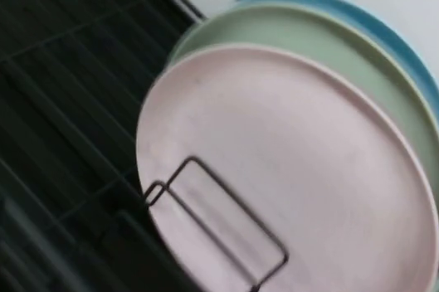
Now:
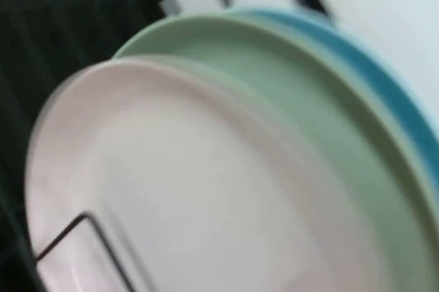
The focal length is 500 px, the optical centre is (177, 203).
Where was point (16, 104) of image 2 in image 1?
[85, 99]
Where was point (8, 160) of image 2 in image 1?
[92, 143]
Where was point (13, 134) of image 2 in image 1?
[90, 122]
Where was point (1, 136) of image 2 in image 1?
[81, 126]
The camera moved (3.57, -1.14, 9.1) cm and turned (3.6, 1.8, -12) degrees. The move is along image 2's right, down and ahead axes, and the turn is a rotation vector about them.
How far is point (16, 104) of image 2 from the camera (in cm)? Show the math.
In image 1: (85, 99)
Lens distortion: small
With the camera's turn undone = (85, 99) rotated by (-3.6, -1.8, 12) degrees = (90, 112)
Shift in x = 90 - 16 = 74 px
Pixels from centre = 90 - 177 = -87 px
Depth = (focal length * move right - pixels from centre * move ahead) / shift = (500 * 3.57 - (-87) * 9.1) / 74 = (1785 - (-791.7)) / 74 = 2576.7 / 74 = 34.8 cm
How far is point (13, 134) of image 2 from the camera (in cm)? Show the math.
In image 1: (90, 122)
Lens distortion: small
With the camera's turn undone = (90, 122) rotated by (-3.6, -1.8, 12) degrees = (90, 136)
Shift in x = 90 - 13 = 77 px
Pixels from centre = 90 - 177 = -87 px
Depth = (focal length * move right - pixels from centre * move ahead) / shift = (500 * 3.57 - (-87) * 9.1) / 77 = (1785 - (-791.7)) / 77 = 2576.7 / 77 = 33.5 cm
